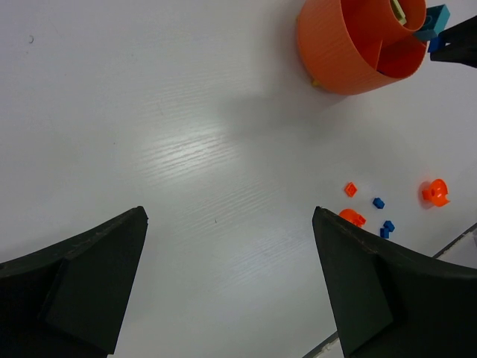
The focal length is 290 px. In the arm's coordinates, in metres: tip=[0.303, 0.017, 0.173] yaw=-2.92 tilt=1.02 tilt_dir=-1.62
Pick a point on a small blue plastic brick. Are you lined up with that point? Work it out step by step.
Small blue plastic brick: at (378, 203)
Where the gripper would land if lowered straight down: (169, 212)
Offset right in the image ~ 0.309 m
Offset up in the image ~ 0.008 m
Image right, in the arm's axes = (cos(yaw), sin(yaw)) = (cos(-2.92), sin(-2.92)) = (-0.976, -0.220)
Image up, in the arm's axes = (-sin(yaw), cos(yaw)) = (0.220, -0.976)
Move = offset right * image right + offset up * image up = 0.309 * (-0.976, -0.220) + 0.008 * (0.220, -0.976) = (-0.300, -0.076) m
New position = tip + move = (0.303, 0.017) + (-0.300, -0.076) = (0.003, -0.059) m
Length of the move = sqrt((-0.300)**2 + (-0.076)**2) = 0.309 m
Lined up (within 0.02 m)? 0.309 >= 0.02, so no
